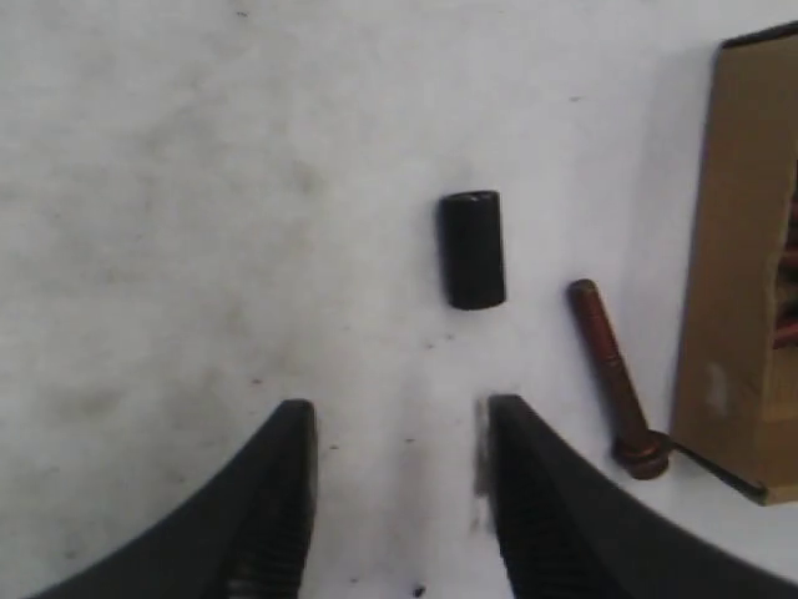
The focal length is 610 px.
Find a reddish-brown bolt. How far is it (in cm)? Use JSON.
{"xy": [611, 367], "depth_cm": 20.7}
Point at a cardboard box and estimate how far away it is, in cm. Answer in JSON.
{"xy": [736, 276], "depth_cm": 20.5}
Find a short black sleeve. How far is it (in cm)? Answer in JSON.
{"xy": [473, 247], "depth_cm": 17.5}
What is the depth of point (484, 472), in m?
0.204
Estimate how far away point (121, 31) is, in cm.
14.7
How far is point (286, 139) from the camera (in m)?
0.164
